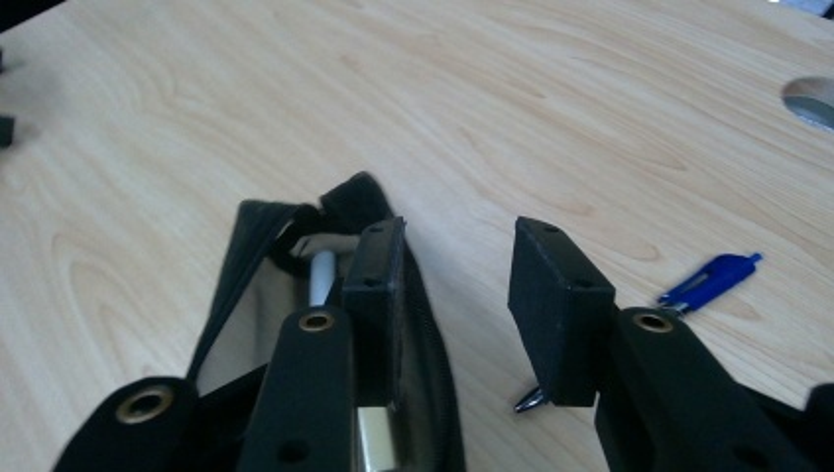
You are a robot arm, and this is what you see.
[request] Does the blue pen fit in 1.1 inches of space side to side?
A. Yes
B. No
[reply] A
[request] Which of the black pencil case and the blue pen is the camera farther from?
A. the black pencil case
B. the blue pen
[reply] B
